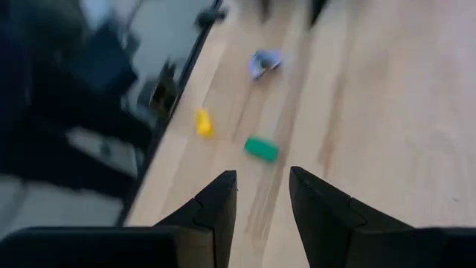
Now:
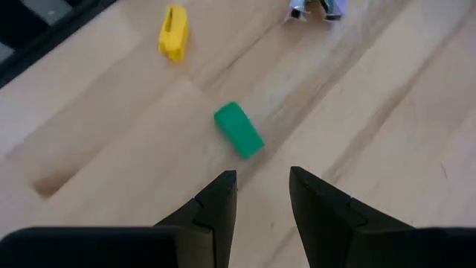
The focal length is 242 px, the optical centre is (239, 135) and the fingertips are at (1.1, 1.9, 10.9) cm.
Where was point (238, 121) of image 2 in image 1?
[259, 146]
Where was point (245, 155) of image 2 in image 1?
[272, 160]
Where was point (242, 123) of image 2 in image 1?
[261, 146]
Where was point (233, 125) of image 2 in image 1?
[257, 149]
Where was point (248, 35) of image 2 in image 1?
[240, 101]
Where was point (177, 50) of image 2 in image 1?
[209, 129]
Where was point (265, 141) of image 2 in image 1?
[279, 148]
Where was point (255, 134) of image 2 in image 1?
[271, 147]
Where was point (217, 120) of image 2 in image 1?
[247, 150]
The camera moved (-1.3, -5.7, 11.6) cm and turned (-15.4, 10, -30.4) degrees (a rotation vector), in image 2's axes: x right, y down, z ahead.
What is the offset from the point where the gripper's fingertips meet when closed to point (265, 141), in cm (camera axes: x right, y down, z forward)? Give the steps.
Match in image 1: (279, 148)
Lens distortion: small
Without the rotation = (279, 148) rotated by (15.4, -10, 30.4) degrees = (243, 93)
Shift in y = 93 - 141 = -48 px
Pixels from centre = 93 - 135 = -42 px
Depth = (focal length · move down - pixels from centre · move ahead) / shift = (242 · (-5.7) - (-42) · 11.6) / (-48) = (-1379.4 - (-487.2)) / (-48) = -892.2 / (-48) = 18.6 cm
Right of the camera = (x - centre x) · depth / focal length = (265 - 239) · 18.6 / 242 = 2.0 cm
Down from the camera = (y - centre y) · depth / focal length = (141 - 135) · 18.6 / 242 = 0.5 cm
From the fingertips = (right, down, depth) - fingertips = (2.0, 0.5, 18.6) - (1.1, 1.9, 10.9) = (0.9, -1.4, 7.7) cm
Would the fingertips close on that exact spot? no
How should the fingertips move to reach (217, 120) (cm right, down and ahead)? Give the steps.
Match in image 1: (247, 150)
Lens distortion: small
Without the rotation = (247, 150) rotated by (15.4, -10, 30.4) degrees = (214, 78)
Shift in y = 78 - 120 = -42 px
Pixels from centre = 78 - 135 = -57 px
Depth = (focal length · move down - pixels from centre · move ahead) / shift = (242 · (-5.7) - (-57) · 11.6) / (-42) = (-1379.4 - (-661.2)) / (-42) = -718.2 / (-42) = 17.1 cm
Right of the camera = (x - centre x) · depth / focal length = (217 - 239) · 17.1 / 242 = -1.6 cm
Down from the camera = (y - centre y) · depth / focal length = (120 - 135) · 17.1 / 242 = -1.1 cm
From the fingertips = (right, down, depth) - fingertips = (-1.6, -1.1, 17.1) - (1.1, 1.9, 10.9) = (-2.7, -3.0, 6.2) cm
Would the fingertips close on that exact spot? no
